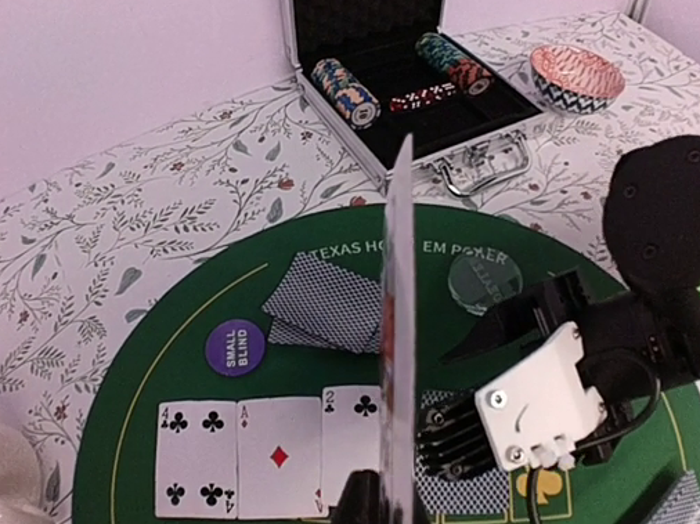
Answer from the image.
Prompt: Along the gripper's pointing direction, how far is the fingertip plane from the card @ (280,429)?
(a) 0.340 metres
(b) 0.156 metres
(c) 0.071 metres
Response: (b)

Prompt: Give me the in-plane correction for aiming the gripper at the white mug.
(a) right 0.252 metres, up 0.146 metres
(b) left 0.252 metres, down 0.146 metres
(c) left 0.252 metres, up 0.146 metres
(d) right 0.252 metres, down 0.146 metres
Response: (b)

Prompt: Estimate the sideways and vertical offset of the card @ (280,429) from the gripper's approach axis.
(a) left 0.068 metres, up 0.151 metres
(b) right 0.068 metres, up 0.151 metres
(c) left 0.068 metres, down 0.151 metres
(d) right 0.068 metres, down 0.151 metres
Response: (c)

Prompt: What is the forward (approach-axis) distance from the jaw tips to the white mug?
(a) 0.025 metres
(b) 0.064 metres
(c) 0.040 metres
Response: (b)

